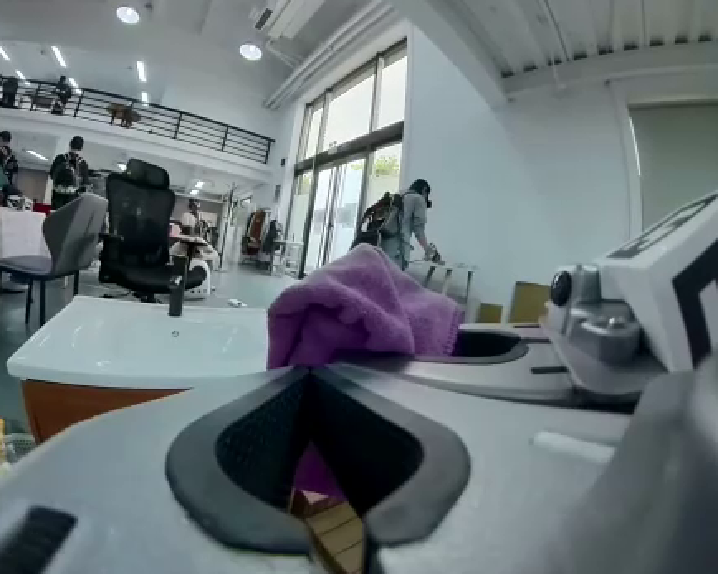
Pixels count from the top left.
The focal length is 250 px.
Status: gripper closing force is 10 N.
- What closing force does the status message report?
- 10 N
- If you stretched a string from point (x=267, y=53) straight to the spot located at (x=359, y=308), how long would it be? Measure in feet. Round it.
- 22 feet.
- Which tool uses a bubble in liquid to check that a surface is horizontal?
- A spirit level
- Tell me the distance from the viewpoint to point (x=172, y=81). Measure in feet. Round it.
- 11 feet.
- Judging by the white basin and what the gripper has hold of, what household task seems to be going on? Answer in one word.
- Cleaning
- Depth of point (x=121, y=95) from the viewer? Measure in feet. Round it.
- 9 feet.
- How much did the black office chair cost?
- Can't tell from the photo
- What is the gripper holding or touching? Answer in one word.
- Towel
